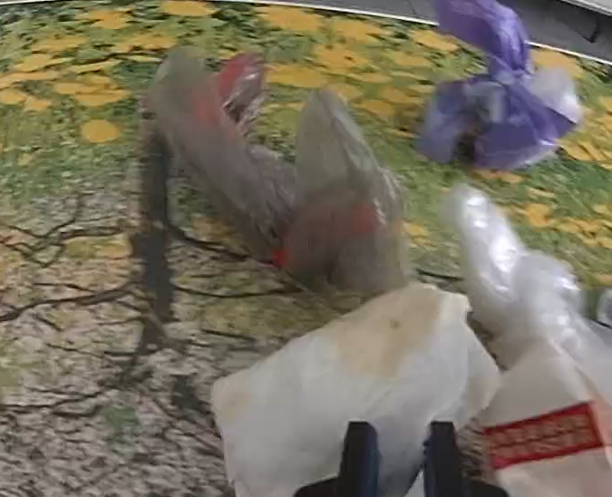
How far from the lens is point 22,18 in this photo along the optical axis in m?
0.249

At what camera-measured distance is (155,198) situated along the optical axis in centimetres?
19.0

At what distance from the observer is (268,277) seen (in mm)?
178

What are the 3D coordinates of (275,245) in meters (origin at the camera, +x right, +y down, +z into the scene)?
(-0.010, -0.001, 0.173)

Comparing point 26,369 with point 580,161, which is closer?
point 26,369

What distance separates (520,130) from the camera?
202 mm

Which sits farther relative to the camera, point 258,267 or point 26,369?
point 258,267

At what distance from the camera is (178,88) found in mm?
174

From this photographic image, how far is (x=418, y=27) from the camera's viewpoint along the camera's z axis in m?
0.307

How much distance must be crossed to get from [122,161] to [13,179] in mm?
43

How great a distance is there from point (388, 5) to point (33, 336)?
4.382 ft

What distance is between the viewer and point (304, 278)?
6.99 inches

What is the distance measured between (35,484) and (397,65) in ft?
0.804

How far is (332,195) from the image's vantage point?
0.154 m

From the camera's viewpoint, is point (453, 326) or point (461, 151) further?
point (461, 151)

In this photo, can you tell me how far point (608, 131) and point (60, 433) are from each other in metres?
0.307

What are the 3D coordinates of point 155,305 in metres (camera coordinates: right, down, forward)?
(-0.046, 0.016, 0.164)
